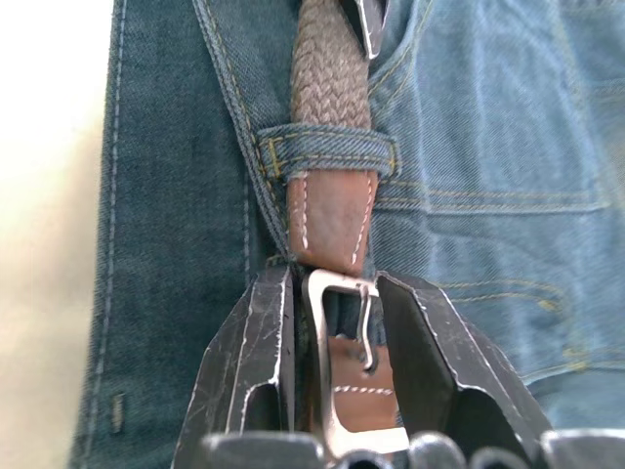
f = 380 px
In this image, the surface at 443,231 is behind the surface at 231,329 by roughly 8.7 cm.
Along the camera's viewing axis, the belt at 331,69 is 12.3 cm out.
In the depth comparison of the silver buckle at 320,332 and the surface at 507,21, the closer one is the silver buckle at 320,332.
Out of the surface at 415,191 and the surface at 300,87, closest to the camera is the surface at 300,87.
